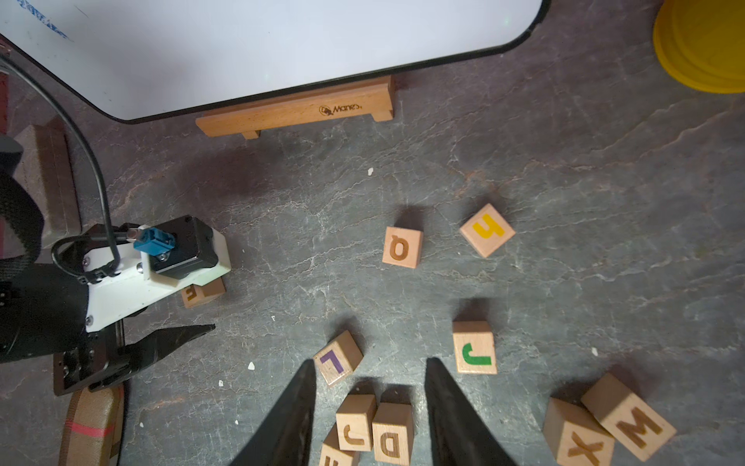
Relative to the gripper, the light-wood letter block @ 619,410 is on the right.
With the gripper as reference, the whiteboard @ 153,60 sits to the left.
Aiming the tool tip at the wooden stand @ 361,98 without moving forward requires 0.8 centimetres left and 8.1 centimetres up.
Along where the gripper points, the separation between its tips and the wooden stand @ 361,98 is 16.6 centimetres.
Along the gripper's pointing direction, the whiteboard lies ahead of the fingertips by 19.4 centimetres.
